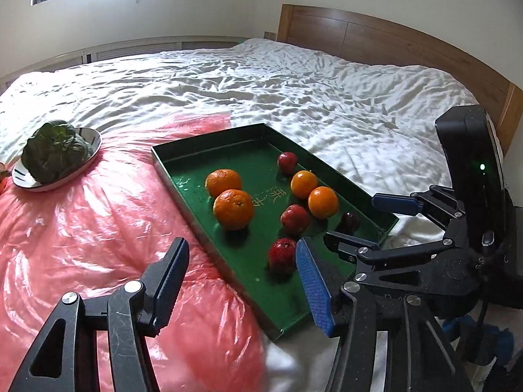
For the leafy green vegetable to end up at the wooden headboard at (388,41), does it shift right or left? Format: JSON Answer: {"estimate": "right"}
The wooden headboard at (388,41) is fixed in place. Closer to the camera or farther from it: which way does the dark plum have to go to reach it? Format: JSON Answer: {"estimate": "farther"}
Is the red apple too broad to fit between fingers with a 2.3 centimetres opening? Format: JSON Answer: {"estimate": true}
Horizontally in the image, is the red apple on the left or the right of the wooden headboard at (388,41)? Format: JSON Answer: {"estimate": "left"}
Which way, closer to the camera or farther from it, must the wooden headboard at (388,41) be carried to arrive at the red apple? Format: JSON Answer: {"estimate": "closer"}
